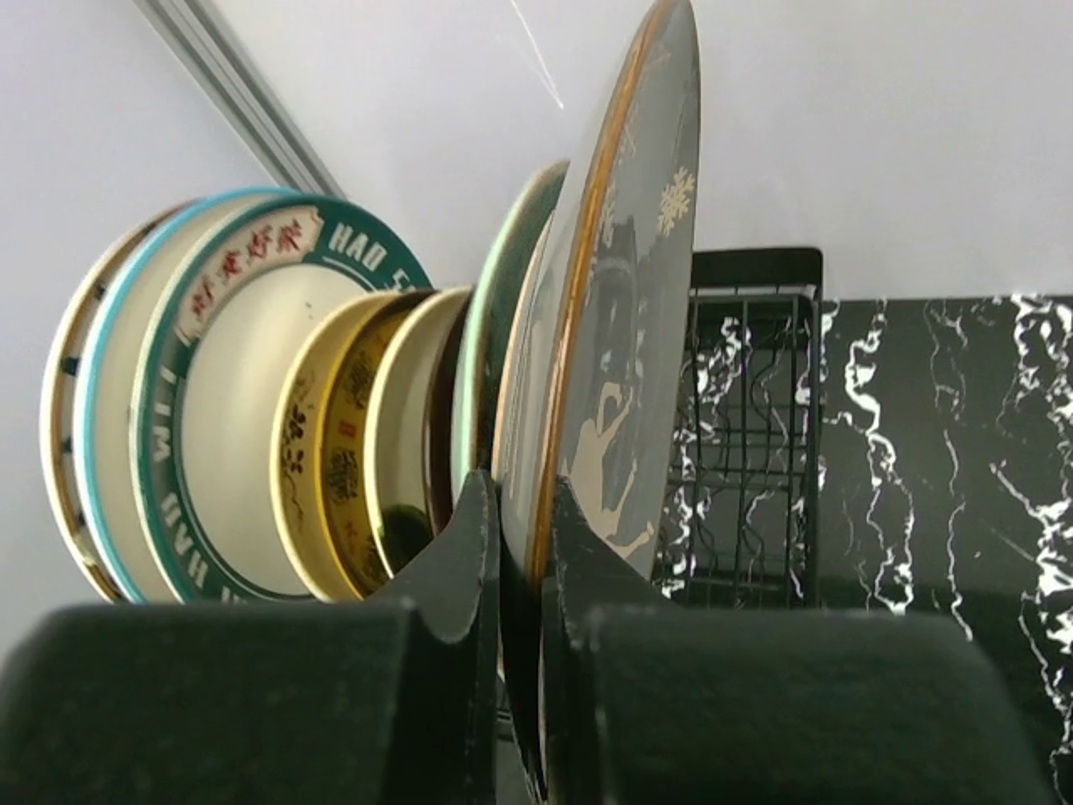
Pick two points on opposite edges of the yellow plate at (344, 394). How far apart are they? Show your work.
Actual size ≈ 10.5 cm
Edges: (339, 574), (382, 307)
Size in the image = √((382 − 339)² + (574 − 307)²) = 270 px
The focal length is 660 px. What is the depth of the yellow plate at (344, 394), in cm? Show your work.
Distance from the camera = focal length × actual size / size in the image = 660 × 10.5 / 270 = 25.7 cm
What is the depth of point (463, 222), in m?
0.591
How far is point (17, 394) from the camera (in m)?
0.361
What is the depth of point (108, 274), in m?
0.224
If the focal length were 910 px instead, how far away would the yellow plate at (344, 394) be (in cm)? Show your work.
Distance from the camera = focal length × actual size / size in the image = 910 × 10.5 / 270 = 35.4 cm
